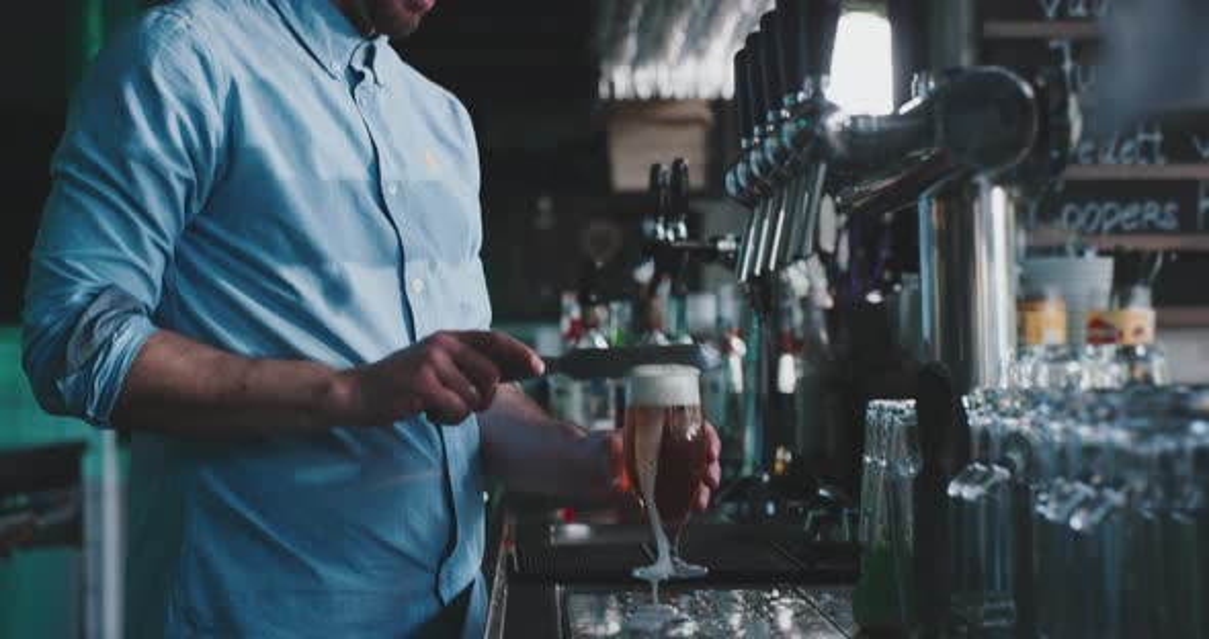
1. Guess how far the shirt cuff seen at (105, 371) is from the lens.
155.9 cm
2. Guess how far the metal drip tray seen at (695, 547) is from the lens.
194.4 cm
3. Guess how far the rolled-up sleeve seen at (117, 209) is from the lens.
159.8 cm
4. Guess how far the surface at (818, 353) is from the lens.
252.2 cm
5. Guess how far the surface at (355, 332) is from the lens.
171.8 cm
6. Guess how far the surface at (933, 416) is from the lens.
141.0 cm
